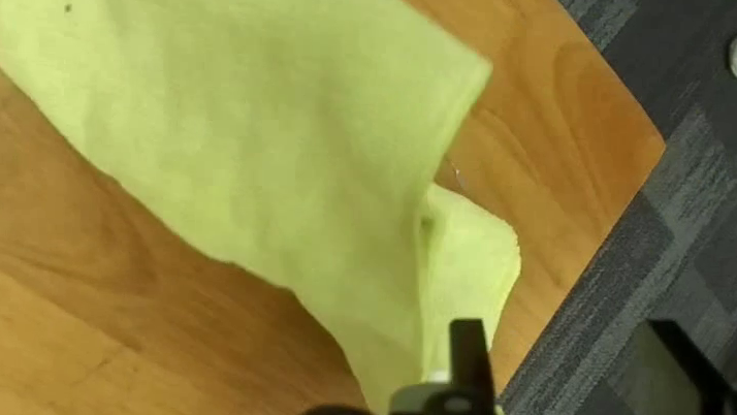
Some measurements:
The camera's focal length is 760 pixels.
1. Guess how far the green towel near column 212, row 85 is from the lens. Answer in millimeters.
252 mm
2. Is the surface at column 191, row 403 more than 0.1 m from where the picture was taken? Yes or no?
Yes
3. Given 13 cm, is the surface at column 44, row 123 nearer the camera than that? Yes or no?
No
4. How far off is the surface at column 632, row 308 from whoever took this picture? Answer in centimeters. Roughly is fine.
160 cm
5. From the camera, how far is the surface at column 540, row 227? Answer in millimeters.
342 mm
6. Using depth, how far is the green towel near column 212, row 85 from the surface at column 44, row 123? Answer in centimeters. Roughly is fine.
6 cm
